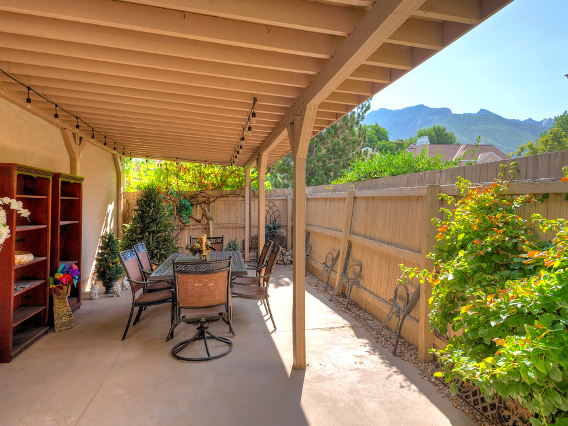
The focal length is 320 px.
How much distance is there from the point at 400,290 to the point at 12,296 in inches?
150

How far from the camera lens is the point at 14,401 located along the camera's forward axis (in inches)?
93.0

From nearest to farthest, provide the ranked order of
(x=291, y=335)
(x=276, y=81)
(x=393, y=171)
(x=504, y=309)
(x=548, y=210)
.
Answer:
(x=504, y=309) < (x=548, y=210) < (x=276, y=81) < (x=291, y=335) < (x=393, y=171)

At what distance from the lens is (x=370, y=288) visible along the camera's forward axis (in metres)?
4.19

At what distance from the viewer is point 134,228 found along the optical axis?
5.80 metres

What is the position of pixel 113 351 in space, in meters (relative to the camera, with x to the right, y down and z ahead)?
(-1.71, 1.39, 3.21)

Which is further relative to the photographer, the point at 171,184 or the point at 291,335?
the point at 171,184

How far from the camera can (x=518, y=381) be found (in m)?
1.34

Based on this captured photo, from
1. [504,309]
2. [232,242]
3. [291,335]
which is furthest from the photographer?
[232,242]

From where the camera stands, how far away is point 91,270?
5634 millimetres

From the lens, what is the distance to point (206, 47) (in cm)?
231

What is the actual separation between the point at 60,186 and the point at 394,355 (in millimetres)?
4346

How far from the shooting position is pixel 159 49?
226cm

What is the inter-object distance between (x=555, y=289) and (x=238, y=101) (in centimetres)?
309

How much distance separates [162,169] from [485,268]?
840 cm

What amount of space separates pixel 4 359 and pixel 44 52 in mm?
2697

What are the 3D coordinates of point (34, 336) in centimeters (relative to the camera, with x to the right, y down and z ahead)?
(-263, 130, 340)

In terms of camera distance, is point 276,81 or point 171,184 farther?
point 171,184

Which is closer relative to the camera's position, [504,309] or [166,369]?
[504,309]

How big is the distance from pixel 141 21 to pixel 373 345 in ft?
11.3

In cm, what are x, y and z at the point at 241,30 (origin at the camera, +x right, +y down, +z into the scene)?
(-27, -116, 204)

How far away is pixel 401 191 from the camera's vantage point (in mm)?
3500

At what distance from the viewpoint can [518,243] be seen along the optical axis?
190cm
